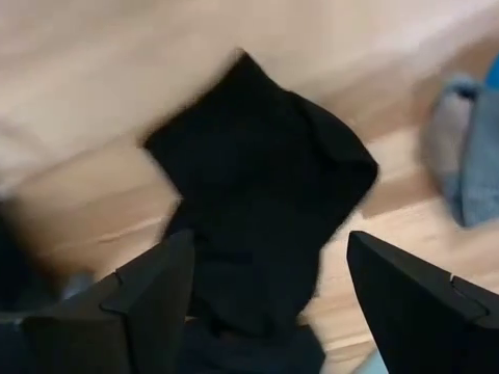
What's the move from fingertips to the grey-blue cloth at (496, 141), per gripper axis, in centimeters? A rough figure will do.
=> 13 to the right, 2 up, 8 forward
